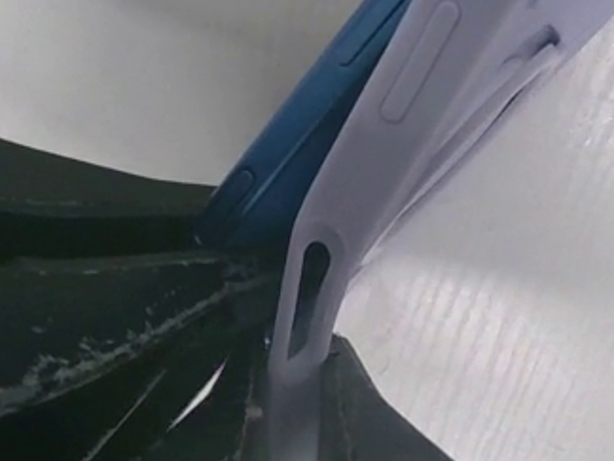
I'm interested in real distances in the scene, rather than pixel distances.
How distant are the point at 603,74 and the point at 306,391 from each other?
10.2cm

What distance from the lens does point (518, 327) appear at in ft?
0.634

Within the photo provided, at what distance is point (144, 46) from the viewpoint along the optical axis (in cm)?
19.8

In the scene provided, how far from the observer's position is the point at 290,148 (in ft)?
0.466

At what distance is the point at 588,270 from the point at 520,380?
1.40 inches

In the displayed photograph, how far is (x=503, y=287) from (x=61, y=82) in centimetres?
13.3

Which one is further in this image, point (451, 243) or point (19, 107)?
point (19, 107)

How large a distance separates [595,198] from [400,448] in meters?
0.113

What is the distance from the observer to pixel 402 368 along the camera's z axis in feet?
0.675

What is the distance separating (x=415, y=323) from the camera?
0.200 meters

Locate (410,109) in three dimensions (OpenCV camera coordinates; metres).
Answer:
(0.018, -0.021, 0.128)

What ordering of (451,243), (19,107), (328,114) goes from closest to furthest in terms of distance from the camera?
(328,114) → (451,243) → (19,107)

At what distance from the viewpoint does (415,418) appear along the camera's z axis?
20.9 centimetres

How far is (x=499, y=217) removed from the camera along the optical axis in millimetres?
186

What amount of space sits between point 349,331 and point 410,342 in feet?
0.056

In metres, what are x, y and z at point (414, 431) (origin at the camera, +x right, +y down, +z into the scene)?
(0.014, 0.026, 0.095)

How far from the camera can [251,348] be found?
0.441 feet

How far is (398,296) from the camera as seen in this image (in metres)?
0.200

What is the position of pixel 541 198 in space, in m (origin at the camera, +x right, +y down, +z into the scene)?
(0.058, -0.008, 0.182)

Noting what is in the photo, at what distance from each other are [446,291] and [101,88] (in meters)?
0.109

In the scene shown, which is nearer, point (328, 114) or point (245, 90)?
point (328, 114)

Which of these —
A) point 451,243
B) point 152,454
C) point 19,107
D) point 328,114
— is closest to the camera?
point 152,454

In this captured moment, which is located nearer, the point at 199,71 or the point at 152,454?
the point at 152,454
